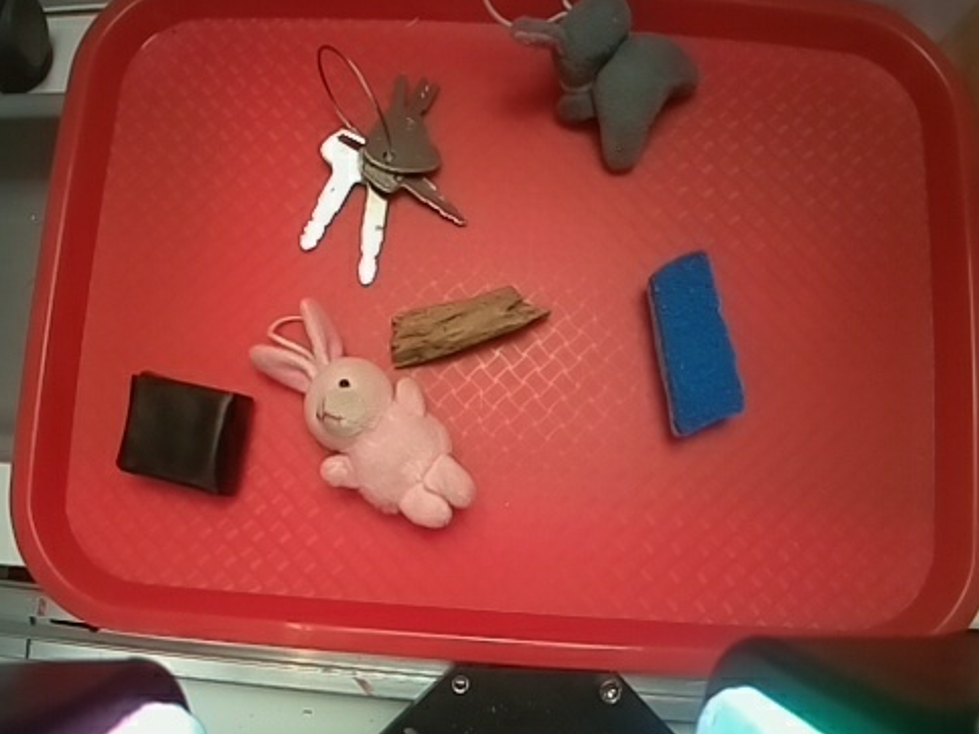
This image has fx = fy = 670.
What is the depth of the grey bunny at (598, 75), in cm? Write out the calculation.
Actual size ≈ 4.9 cm
Edges: (558, 104), (656, 35)
Apparent size = √((656 - 558)² + (104 - 35)²) = 120 px
Distance from the camera = focal length × actual size / apparent size = 670 × 4.9 / 120 = 27.4 cm
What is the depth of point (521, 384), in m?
0.29
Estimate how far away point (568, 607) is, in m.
0.28
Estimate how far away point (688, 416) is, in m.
0.27
